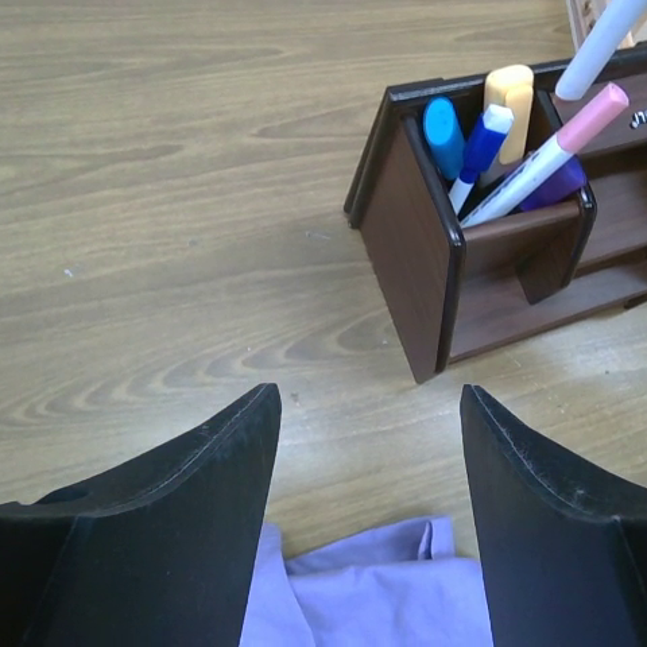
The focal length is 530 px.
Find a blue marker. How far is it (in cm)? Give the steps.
Position in the image: (444, 134)
Endpoints: (431, 100), (457, 175)
Apparent span = sqrt((457 - 431)^2 + (175 - 100)^2) = 79 px
Real span: about 3.8 cm
Depth = focal length * real span / apparent span = 530 * 3.8 / 79 = 25.5 cm
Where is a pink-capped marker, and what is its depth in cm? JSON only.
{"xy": [611, 101], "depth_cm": 21.4}
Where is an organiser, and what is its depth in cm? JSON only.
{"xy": [452, 279], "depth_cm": 25.8}
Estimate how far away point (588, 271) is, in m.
0.36
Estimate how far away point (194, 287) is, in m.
0.35
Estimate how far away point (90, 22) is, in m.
0.39
